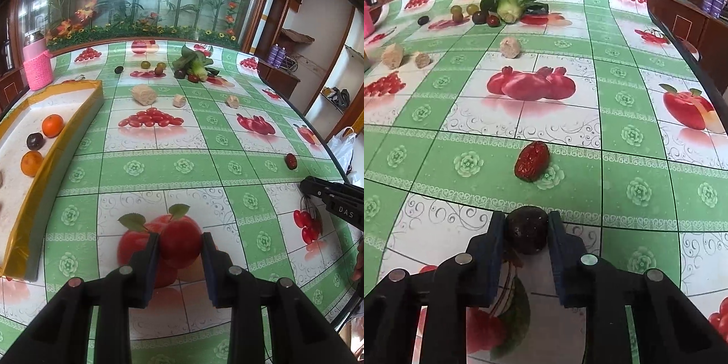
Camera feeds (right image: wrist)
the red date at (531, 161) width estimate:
0.021 m
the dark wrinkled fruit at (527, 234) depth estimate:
0.110 m
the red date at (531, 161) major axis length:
0.030 m
